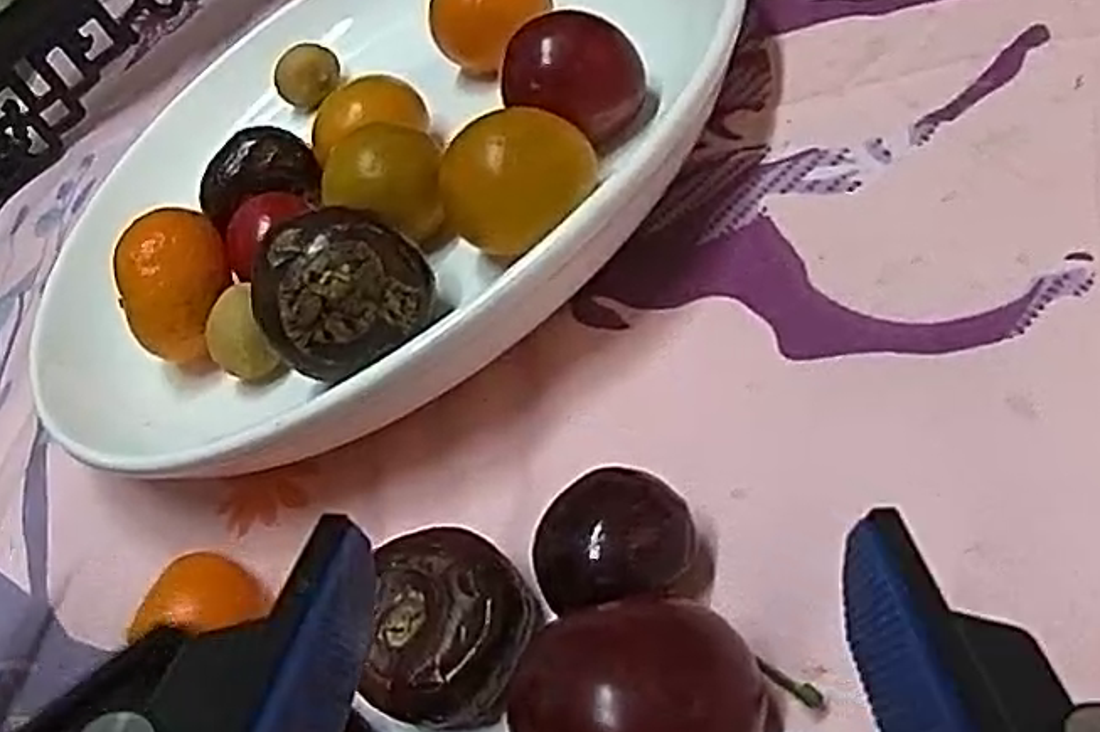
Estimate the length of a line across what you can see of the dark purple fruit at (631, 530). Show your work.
True span ~ 2.9 cm
Opposite edges: (531, 549), (692, 520)
Apparent span = sqrt((692 - 531)**2 + (549 - 520)**2) = 164 px
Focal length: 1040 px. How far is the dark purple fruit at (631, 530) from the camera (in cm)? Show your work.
Distance from the camera = focal length * true span / apparent span = 1040 * 2.9 / 164 = 18.4 cm
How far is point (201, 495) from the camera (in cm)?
26.9
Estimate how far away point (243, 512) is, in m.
0.257
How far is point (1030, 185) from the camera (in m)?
0.212
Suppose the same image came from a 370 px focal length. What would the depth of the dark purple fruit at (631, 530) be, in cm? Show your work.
Distance from the camera = focal length * true span / apparent span = 370 * 2.9 / 164 = 6.5 cm
